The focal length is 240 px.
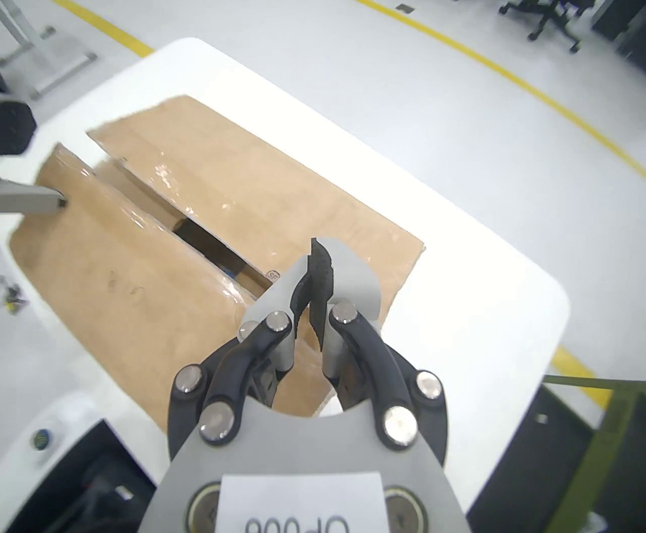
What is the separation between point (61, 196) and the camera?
0.610 feet

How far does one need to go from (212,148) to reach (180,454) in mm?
252

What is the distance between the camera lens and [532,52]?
1516 mm

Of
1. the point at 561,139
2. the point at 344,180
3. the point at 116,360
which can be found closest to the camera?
the point at 116,360

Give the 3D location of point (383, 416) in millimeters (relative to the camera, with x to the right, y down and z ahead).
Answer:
(18, 37, 57)

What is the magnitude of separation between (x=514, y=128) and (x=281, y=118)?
5.048 feet

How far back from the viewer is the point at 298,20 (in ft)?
5.078

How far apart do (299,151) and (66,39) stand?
2.490 m

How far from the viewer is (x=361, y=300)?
0.317 ft

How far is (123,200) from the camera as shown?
19.2 centimetres

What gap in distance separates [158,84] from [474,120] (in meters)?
1.529

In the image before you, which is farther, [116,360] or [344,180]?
[344,180]

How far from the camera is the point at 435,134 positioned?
1242 mm

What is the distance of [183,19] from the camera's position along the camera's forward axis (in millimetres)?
1564

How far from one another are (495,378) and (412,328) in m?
0.134

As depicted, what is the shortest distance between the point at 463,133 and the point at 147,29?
2176 millimetres

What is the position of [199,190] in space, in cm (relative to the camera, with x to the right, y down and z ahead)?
(-10.1, -6.3, 21.7)

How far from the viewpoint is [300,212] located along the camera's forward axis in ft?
0.705

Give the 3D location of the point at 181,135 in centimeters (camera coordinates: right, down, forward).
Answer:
(-13.1, -12.8, 24.3)

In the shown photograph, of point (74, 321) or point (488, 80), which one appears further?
point (488, 80)

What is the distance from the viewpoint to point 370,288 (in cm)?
9.7

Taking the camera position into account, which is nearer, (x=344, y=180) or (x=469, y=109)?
(x=344, y=180)

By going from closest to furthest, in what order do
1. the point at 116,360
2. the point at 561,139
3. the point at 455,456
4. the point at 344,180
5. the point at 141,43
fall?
the point at 116,360 → the point at 455,456 → the point at 344,180 → the point at 561,139 → the point at 141,43
